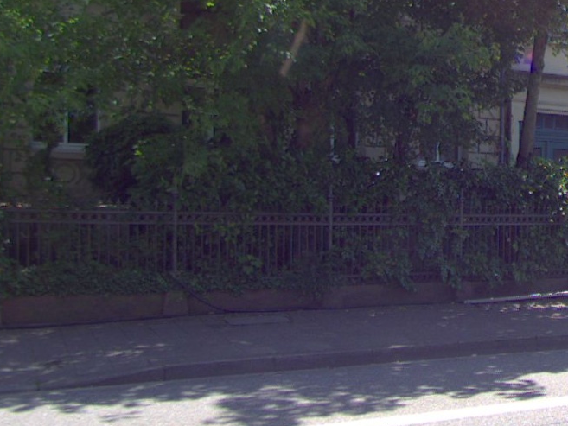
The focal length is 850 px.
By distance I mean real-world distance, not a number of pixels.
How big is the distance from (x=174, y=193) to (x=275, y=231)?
1.37m

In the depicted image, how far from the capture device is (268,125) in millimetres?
12159

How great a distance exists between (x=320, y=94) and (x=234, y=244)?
2290 mm

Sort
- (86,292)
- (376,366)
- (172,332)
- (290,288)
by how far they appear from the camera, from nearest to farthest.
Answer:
(376,366)
(172,332)
(86,292)
(290,288)

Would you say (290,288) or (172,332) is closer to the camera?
(172,332)

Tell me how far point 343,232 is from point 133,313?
280cm

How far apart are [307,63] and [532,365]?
15.3ft

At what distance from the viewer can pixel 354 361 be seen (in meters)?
8.59

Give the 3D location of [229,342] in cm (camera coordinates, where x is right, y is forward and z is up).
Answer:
(-52, 914, -128)

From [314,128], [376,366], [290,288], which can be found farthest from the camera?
[314,128]

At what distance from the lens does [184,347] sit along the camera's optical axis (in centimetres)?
887

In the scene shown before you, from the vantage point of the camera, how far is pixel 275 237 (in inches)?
453

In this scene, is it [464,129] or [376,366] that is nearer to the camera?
[376,366]

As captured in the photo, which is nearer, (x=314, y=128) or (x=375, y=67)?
(x=375, y=67)

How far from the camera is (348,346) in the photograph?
8.77m

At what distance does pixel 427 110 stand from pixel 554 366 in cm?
350

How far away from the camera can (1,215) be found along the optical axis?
1025 cm

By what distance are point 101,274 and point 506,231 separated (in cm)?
582

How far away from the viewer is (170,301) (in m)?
10.7

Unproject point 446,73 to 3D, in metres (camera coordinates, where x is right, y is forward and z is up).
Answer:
(2.14, 11.13, 1.78)

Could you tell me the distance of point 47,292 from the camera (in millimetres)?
10387

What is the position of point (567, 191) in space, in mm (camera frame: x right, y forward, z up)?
(4428, 12878, 328)

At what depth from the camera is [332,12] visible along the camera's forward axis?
11436mm
